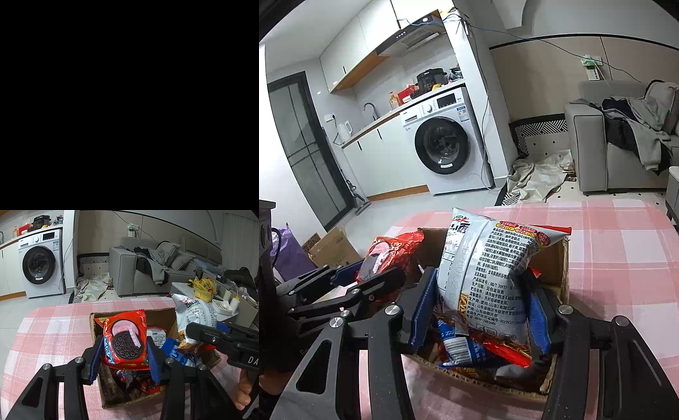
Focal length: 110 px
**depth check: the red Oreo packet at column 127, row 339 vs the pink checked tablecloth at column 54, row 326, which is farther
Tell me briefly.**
I think the pink checked tablecloth.

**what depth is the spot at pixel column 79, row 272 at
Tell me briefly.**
That's 2.15 m.

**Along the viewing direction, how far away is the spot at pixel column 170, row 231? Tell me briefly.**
Roughly 2.20 m.

